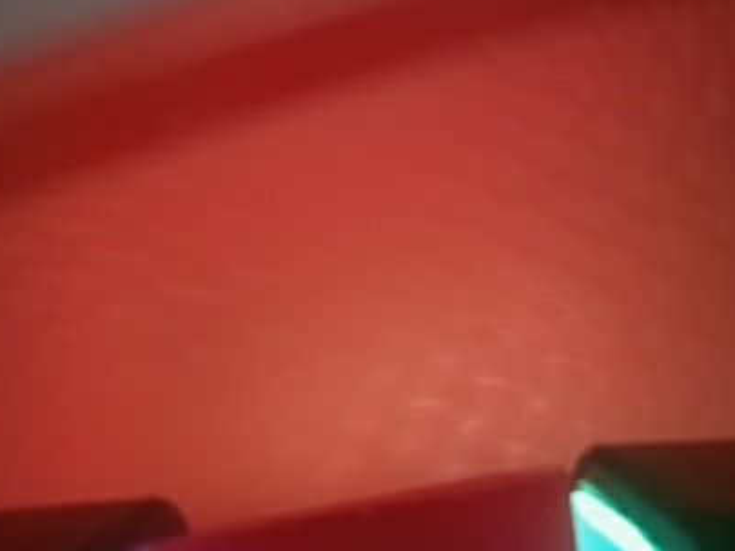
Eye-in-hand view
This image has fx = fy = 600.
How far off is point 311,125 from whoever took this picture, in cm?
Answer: Approximately 11.3 centimetres.
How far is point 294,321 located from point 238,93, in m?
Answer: I'd say 0.044 metres.
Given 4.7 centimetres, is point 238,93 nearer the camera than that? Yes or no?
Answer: No.
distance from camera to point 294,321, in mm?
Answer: It's roughly 106 millimetres from the lens.
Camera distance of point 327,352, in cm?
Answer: It's about 10.4 centimetres away.
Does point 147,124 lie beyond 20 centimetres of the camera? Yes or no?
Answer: No.
